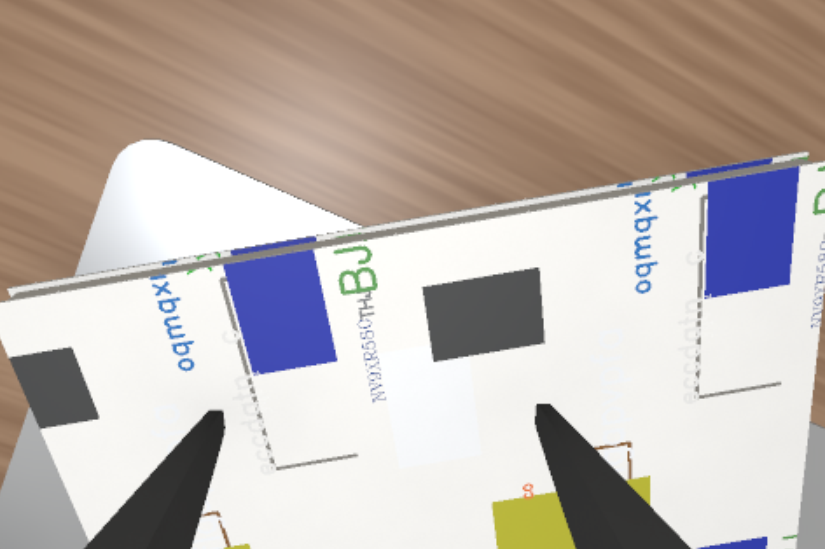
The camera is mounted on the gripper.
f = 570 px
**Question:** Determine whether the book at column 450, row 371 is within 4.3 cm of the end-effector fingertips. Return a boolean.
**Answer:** true

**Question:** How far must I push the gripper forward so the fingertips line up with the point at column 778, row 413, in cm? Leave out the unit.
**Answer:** 1

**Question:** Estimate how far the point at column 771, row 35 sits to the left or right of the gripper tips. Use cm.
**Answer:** 10 to the right

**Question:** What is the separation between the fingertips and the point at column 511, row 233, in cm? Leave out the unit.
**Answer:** 6

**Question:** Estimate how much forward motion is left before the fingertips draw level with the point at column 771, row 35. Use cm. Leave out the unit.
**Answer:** 2

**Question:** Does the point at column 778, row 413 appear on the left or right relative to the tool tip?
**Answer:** right

